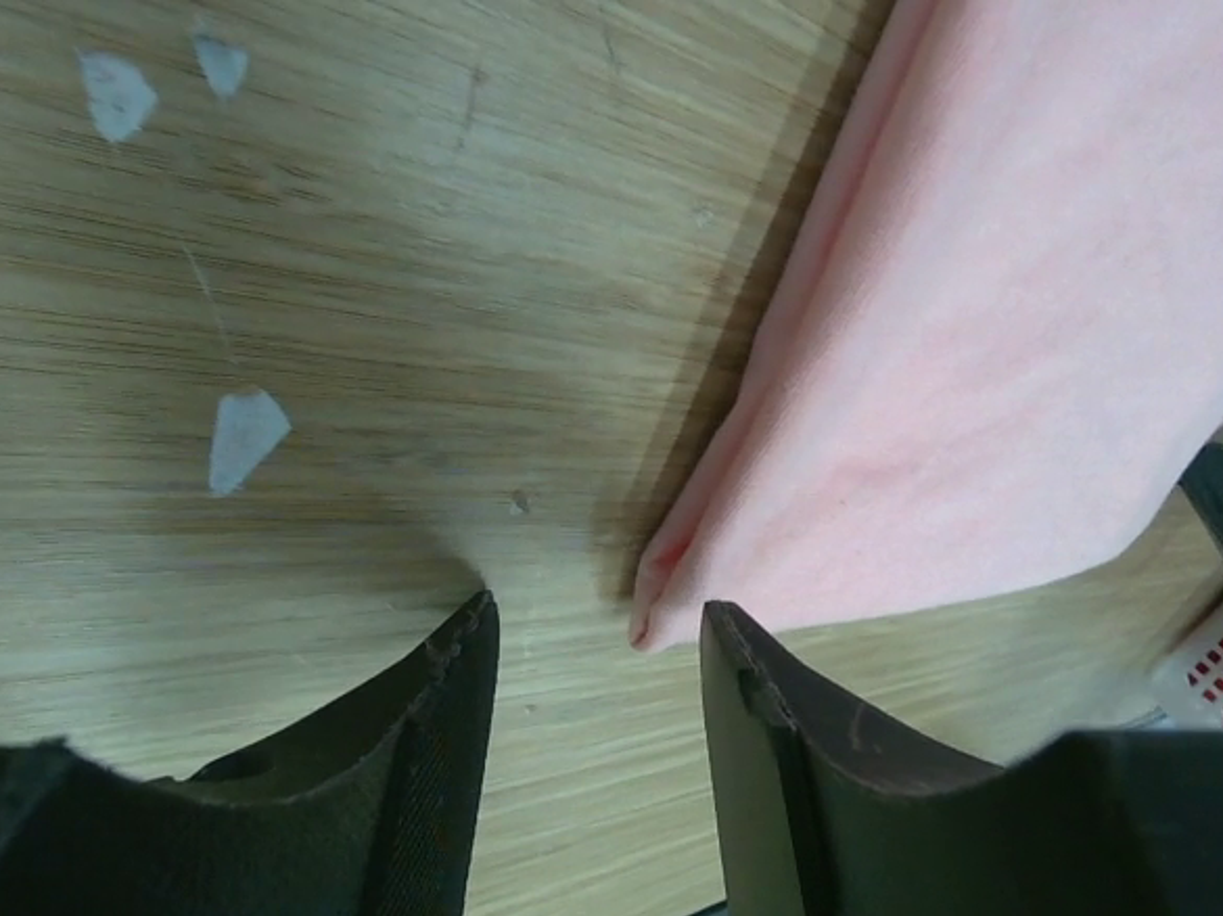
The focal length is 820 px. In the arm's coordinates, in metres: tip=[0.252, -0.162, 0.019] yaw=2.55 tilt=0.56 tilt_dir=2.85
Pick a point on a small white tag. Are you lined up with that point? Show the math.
Small white tag: at (120, 93)
Where the gripper would land: (570, 567)
Error right in the picture ≈ -0.047 m
Error up in the picture ≈ 0.090 m
Picture right, in the arm's axes = (cos(yaw), sin(yaw)) = (cos(2.55), sin(2.55)) = (-0.830, 0.558)
Picture up, in the arm's axes = (-sin(yaw), cos(yaw)) = (-0.558, -0.830)
Move = error right × picture right + error up × picture up = -0.047 × (-0.830, 0.558) + 0.090 × (-0.558, -0.830) = (-0.011, -0.101) m
New position = tip + move = (0.252, -0.162) + (-0.011, -0.101) = (0.241, -0.263) m
Distance to move = √((-0.011)² + (-0.101)²) = 0.102 m
Lined up (within 0.02 m)? 0.102 ≥ 0.02, so no
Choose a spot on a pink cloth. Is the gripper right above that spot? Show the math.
Pink cloth: at (1029, 302)
Where the gripper would land: (570, 567)
Error right in the picture ≈ 0.084 m
Error up in the picture ≈ 0.043 m
Picture right, in the arm's axes = (cos(yaw), sin(yaw)) = (cos(2.55), sin(2.55)) = (-0.830, 0.558)
Picture up, in the arm's axes = (-sin(yaw), cos(yaw)) = (-0.558, -0.830)
Move = error right × picture right + error up × picture up = 0.084 × (-0.830, 0.558) + 0.043 × (-0.558, -0.830) = (-0.094, 0.011) m
New position = tip + move = (0.252, -0.162) + (-0.094, 0.011) = (0.158, -0.151) m
Distance to move = √((-0.094)² + 0.011²) = 0.095 m
Lined up (within 0.02 m)? 0.095 ≥ 0.02, so no
